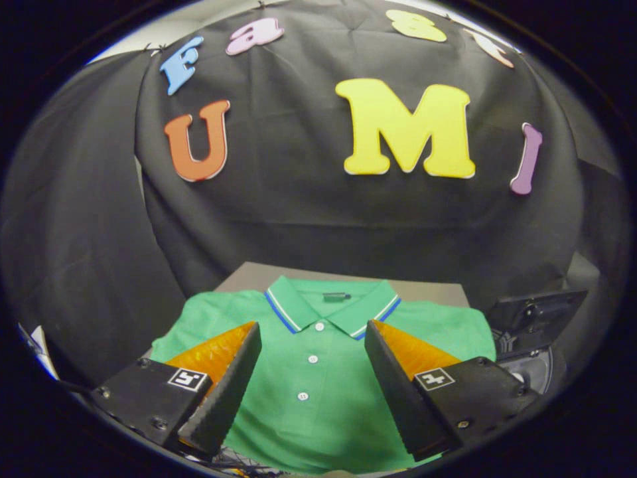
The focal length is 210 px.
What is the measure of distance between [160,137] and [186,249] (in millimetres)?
566

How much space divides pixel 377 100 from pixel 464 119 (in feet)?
0.816

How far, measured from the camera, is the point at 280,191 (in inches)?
24.34

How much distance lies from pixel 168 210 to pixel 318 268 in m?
0.669

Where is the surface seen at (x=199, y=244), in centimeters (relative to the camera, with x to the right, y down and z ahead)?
(-47.8, 2.5, 76.5)

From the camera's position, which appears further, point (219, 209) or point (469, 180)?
point (219, 209)

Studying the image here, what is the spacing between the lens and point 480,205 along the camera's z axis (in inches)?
19.63

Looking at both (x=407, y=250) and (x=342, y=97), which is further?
(x=407, y=250)

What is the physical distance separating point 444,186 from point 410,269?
12.54 inches

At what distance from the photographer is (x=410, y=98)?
39.2 cm

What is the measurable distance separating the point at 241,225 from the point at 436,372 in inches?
28.55

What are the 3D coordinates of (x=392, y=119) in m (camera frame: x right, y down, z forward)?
(0.189, -0.350, 0.437)

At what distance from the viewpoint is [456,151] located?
43.6cm

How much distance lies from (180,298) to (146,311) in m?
0.213

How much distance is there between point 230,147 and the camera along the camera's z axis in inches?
22.62

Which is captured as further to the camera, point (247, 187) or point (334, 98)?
point (247, 187)

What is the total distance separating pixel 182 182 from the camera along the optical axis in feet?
2.211

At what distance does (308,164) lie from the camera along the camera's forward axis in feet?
1.838

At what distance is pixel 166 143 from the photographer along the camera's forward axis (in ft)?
1.926

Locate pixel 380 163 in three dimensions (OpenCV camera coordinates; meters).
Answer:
(0.163, -0.227, 0.512)

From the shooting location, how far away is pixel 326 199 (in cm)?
60.3
